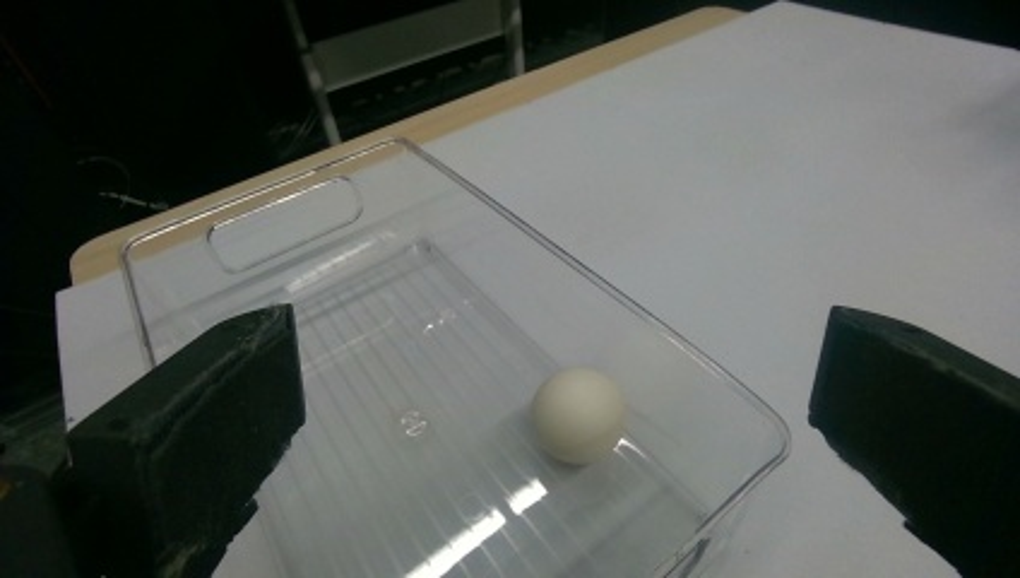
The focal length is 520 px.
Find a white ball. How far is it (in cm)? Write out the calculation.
Pixel: (578, 408)
Endpoints: (578, 369), (578, 463)
Size in the image = 463 − 369 = 94 px
Real size ≈ 4.0 cm
Depth = focal length × real size / size in the image = 520 × 4.0 / 94 = 22.1 cm
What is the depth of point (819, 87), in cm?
48.8
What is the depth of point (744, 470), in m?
0.232
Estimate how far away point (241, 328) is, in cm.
7.7
